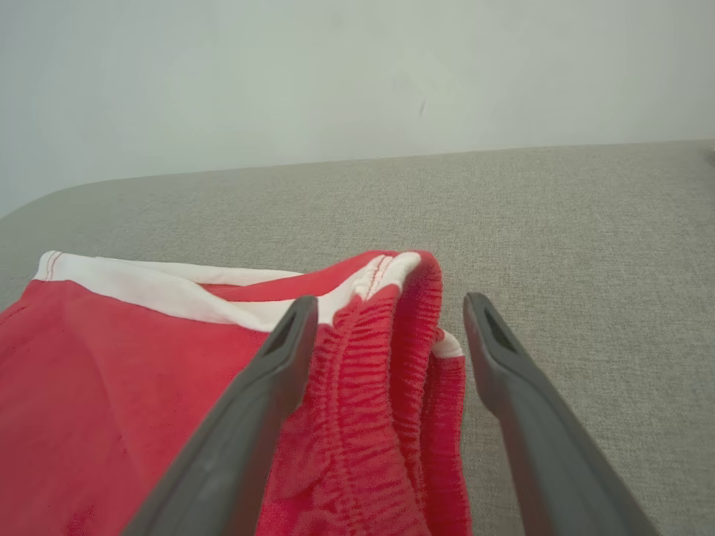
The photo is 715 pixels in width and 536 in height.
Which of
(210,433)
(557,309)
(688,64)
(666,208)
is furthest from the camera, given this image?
(688,64)

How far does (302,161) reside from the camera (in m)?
0.627

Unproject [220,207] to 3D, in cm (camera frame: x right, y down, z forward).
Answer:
(-12.6, -5.6, 36.3)

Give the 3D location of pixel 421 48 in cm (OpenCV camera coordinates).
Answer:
(8.3, -28.0, 47.7)

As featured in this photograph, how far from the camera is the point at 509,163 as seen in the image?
330 millimetres

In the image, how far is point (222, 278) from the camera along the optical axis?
25.1cm

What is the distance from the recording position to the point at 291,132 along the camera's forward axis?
0.603m

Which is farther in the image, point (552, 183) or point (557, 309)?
point (552, 183)

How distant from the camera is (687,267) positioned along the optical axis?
0.178 m

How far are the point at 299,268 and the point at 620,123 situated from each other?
0.467m

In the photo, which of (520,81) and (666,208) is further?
(520,81)

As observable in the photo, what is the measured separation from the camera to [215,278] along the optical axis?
0.252 meters

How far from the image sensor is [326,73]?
534 mm

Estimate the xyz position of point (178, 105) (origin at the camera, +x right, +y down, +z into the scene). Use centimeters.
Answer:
(-28.2, -25.8, 63.7)

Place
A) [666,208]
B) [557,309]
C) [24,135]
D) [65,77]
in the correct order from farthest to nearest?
1. [24,135]
2. [65,77]
3. [666,208]
4. [557,309]

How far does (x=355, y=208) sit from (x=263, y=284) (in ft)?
0.365

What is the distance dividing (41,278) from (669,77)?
0.667 meters

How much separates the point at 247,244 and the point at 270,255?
0.100ft

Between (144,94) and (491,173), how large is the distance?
1.951 ft

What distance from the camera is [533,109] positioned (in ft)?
1.553

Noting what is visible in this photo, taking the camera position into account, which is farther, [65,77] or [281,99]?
[65,77]

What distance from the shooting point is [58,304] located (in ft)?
0.879

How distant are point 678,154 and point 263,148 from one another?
561 millimetres
